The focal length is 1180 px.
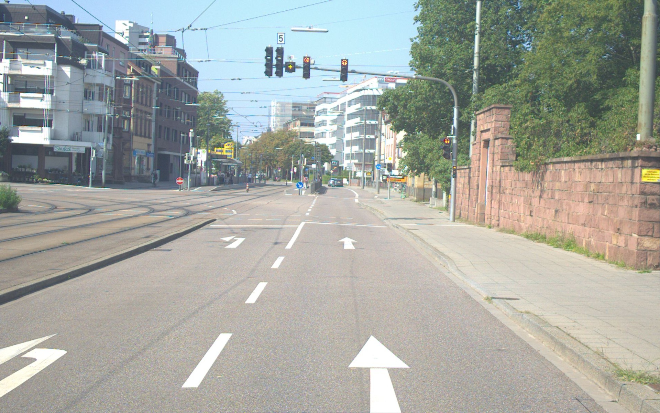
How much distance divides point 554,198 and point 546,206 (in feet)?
3.51

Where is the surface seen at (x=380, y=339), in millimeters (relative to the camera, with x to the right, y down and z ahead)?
(516, 1334, 11570)

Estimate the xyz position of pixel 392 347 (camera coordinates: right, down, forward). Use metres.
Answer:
(0.60, 1.34, 10.96)

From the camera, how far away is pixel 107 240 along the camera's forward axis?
2678 cm

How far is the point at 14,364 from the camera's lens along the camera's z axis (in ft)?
32.4

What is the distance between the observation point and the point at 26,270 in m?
18.2

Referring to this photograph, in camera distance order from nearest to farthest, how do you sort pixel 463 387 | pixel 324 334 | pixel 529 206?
pixel 463 387
pixel 324 334
pixel 529 206

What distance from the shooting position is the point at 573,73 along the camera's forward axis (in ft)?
138

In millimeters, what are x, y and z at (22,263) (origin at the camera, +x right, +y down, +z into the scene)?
(-5124, 1011, 19756)

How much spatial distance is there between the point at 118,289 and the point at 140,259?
6.33 m

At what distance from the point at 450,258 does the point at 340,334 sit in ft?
35.3

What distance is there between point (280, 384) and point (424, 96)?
46834mm

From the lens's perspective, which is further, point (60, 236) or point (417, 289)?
point (60, 236)

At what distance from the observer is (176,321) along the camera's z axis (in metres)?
12.9

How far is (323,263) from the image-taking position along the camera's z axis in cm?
2215

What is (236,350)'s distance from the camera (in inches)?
425

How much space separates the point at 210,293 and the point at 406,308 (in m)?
3.06

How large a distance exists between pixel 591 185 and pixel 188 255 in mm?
8319

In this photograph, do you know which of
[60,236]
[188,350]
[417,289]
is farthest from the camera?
[60,236]

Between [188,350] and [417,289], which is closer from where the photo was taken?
[188,350]

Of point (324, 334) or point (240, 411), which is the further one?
point (324, 334)

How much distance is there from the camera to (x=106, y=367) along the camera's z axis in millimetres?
9675

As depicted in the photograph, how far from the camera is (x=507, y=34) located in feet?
170
